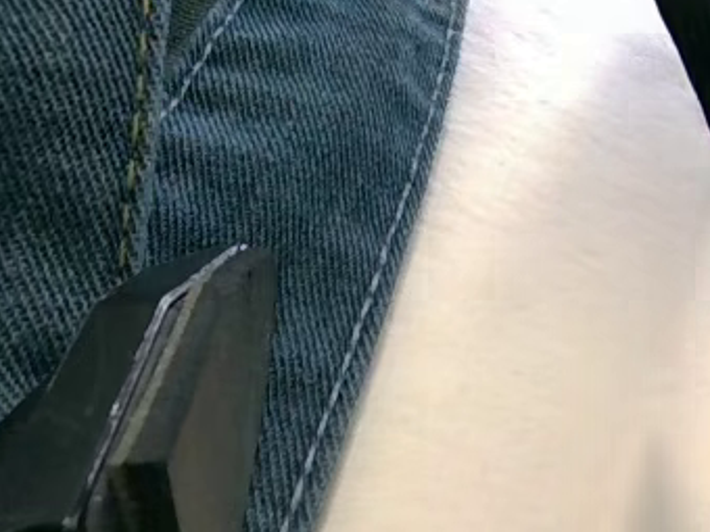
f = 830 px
<question>Need to know if point (525, 170) is further from the camera than point (117, 128). (Y/N)</question>
<answer>Y</answer>
<question>At what distance from the camera does point (614, 376) appear?</question>
<answer>0.12 meters</answer>
<question>distance from camera to point (669, 134)?</question>
<answer>0.18 meters</answer>
<question>Would you say point (138, 128) or point (516, 326) is farther from the camera?</question>
<answer>point (516, 326)</answer>
<question>what is distance between point (614, 376) and point (138, 128)</question>
<answer>0.08 meters</answer>
<question>is point (429, 205) closer than 0.06 meters to the camera
(Y/N)</question>
<answer>N</answer>
